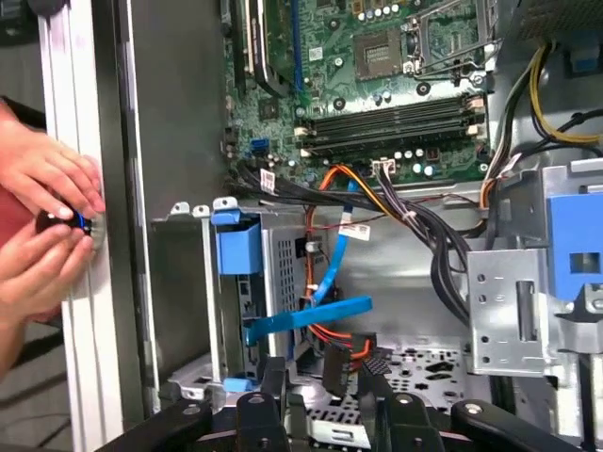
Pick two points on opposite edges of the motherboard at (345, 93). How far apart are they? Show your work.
Real size ≈ 24.6 cm
Opposite edges: (226, 93), (485, 93)
Size in the image = 485 − 226 = 259 px
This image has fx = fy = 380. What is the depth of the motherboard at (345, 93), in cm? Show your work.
Depth = focal length × real size ÷ size in the image = 380 × 24.6 ÷ 259 = 36.1 cm
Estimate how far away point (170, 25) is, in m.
0.30
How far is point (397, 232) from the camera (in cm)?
35.4
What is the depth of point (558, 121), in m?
0.30
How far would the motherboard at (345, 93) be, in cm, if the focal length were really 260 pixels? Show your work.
Depth = focal length × real size ÷ size in the image = 260 × 24.6 ÷ 259 = 24.7 cm
